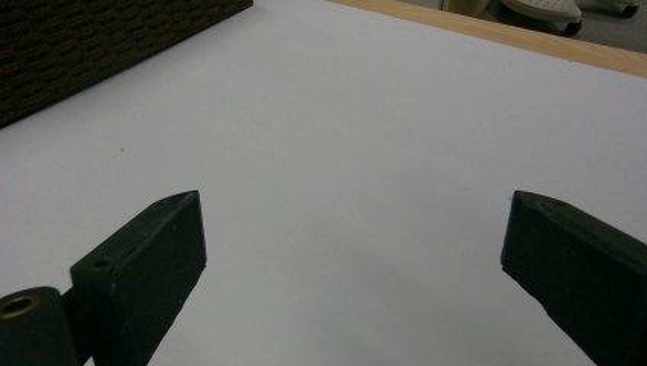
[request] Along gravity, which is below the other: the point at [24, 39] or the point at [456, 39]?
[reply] point at [456, 39]
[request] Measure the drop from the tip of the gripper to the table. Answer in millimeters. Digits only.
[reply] 104
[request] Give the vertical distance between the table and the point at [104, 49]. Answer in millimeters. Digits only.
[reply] 33
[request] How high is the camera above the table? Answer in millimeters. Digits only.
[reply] 193
